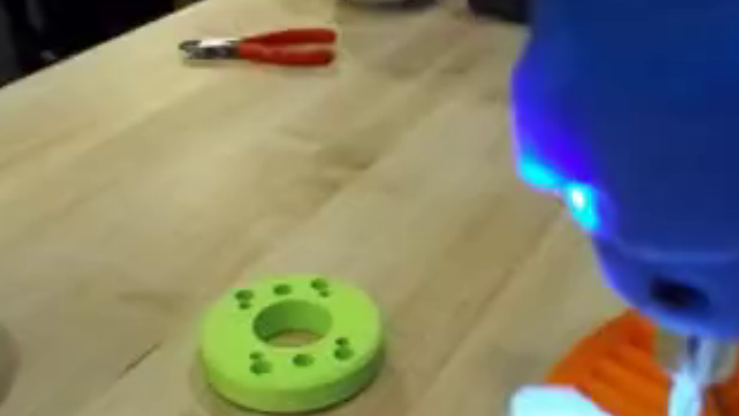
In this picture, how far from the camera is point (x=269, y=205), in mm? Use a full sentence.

The z-distance from the camera to point (x=269, y=205) is 563 millimetres.

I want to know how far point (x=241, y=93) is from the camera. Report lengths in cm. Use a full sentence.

Point (x=241, y=93) appears at a camera distance of 71.4 centimetres.

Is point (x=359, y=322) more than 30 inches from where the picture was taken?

no

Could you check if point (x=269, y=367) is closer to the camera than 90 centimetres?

yes

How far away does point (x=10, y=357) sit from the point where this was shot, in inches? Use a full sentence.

Point (x=10, y=357) appears at a camera distance of 17.5 inches.

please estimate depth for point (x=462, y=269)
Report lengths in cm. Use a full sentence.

The distance from the camera to point (x=462, y=269) is 49.7 centimetres.

